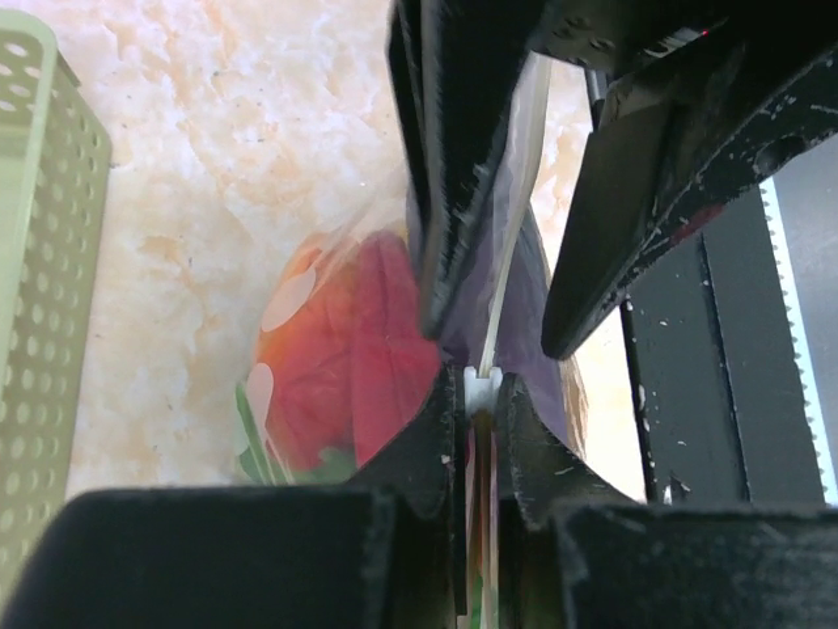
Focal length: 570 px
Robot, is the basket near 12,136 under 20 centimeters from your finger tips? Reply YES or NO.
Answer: NO
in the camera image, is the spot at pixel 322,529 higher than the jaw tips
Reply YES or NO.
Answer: NO
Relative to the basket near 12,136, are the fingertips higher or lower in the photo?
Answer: lower
